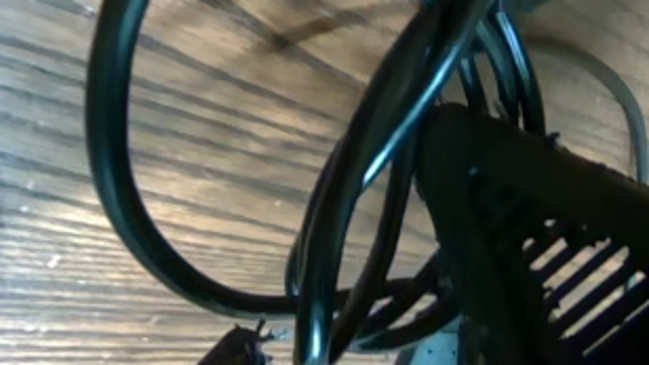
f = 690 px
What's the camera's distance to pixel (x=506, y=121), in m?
0.144 meters
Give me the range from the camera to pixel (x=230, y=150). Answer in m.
0.143 meters
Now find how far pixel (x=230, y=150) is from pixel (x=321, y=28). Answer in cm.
3.2 centimeters
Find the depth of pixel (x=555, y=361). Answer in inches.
4.9 inches
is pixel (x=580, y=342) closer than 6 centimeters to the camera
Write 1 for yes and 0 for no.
0
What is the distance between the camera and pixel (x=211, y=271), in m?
0.167 meters
